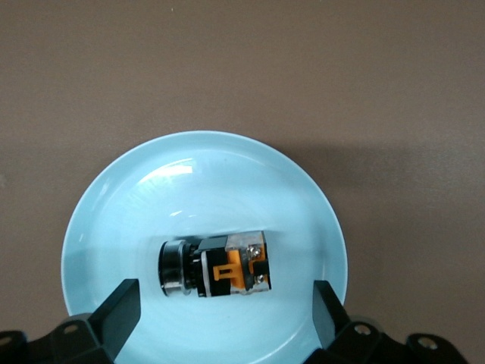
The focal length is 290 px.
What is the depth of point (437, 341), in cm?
9.5
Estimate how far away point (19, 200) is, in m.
0.204
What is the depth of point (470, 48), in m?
0.197
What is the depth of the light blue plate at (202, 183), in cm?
18.6
